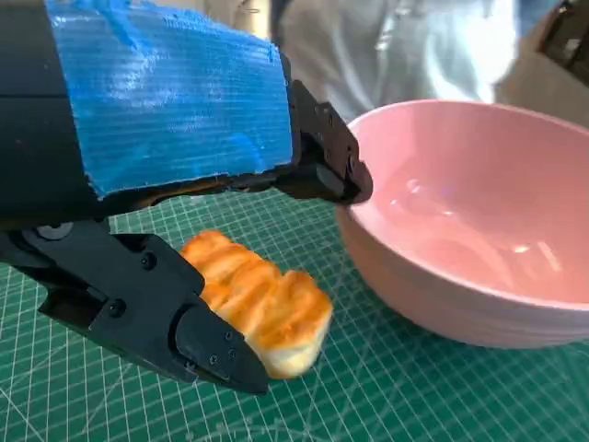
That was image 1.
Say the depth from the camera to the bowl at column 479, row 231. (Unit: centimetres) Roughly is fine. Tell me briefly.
The bowl at column 479, row 231 sits about 26 cm away.
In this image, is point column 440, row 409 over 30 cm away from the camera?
No.
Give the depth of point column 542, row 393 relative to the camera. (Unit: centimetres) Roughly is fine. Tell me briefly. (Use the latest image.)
Around 20 cm.
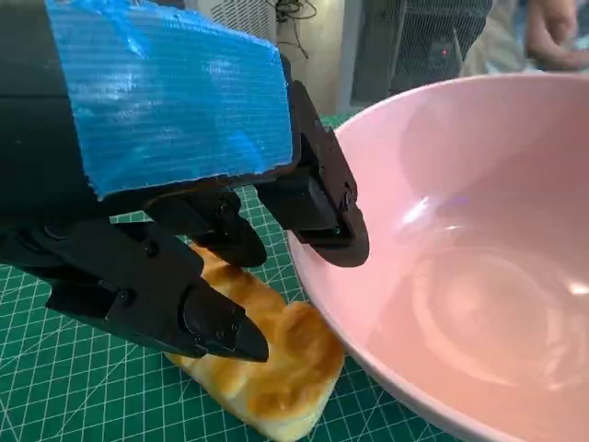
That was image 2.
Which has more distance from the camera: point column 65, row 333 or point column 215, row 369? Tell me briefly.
Looks like point column 65, row 333.
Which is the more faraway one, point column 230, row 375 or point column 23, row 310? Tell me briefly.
Point column 23, row 310 is more distant.
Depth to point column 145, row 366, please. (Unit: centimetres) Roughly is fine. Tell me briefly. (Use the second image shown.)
Looks like 19 cm.
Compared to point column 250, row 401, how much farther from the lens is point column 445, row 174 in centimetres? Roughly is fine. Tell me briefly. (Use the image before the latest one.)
8 cm.
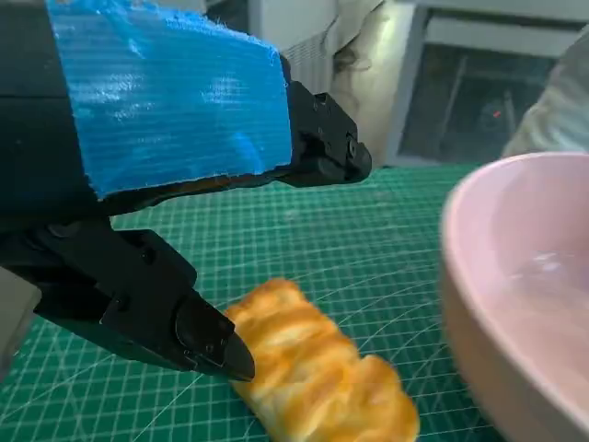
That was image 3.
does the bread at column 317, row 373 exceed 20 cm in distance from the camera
No.
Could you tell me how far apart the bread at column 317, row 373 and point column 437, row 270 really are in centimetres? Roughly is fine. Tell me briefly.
About 15 cm.
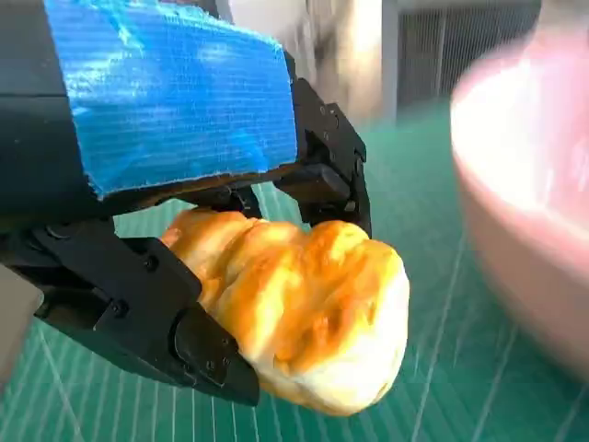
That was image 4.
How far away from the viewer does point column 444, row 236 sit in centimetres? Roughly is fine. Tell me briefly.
Roughly 24 cm.
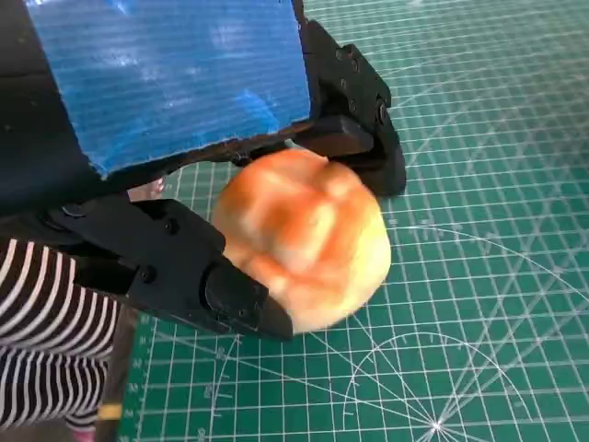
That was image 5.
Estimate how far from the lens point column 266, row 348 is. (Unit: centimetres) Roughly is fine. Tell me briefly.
Roughly 15 cm.
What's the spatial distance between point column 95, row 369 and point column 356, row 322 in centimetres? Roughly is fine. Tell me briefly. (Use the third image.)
Around 16 cm, point to point.
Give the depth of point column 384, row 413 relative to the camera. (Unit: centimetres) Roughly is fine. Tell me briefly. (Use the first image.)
That's 20 cm.
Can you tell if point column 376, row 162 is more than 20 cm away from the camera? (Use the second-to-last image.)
Yes.
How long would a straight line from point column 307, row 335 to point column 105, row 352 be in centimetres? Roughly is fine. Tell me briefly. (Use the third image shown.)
Close to 12 cm.
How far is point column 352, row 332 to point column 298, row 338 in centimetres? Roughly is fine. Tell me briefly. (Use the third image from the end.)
About 6 cm apart.
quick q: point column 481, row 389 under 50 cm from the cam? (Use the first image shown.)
Yes.
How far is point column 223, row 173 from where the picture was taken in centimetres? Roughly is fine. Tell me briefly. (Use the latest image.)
21 cm from the camera.
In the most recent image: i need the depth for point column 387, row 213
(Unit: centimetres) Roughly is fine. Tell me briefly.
Roughly 18 cm from the viewpoint.
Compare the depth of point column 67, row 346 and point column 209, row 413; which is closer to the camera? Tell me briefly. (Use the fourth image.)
Looks like point column 209, row 413.
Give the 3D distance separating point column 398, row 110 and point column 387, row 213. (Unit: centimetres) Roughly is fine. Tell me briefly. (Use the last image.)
Somewhere around 7 cm.
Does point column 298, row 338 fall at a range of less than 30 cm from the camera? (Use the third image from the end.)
Yes.
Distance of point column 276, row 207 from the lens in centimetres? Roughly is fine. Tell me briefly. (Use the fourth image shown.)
I'd say 29 cm.
